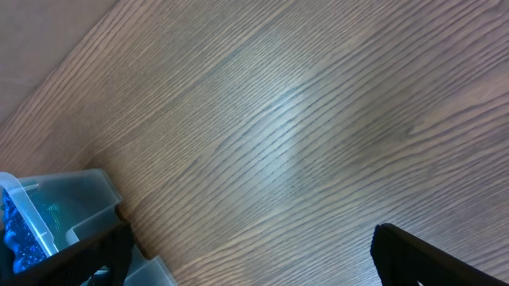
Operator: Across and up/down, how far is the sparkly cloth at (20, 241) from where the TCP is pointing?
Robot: 28 centimetres left / 16 centimetres down
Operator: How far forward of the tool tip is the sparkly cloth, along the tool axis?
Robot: 15 centimetres
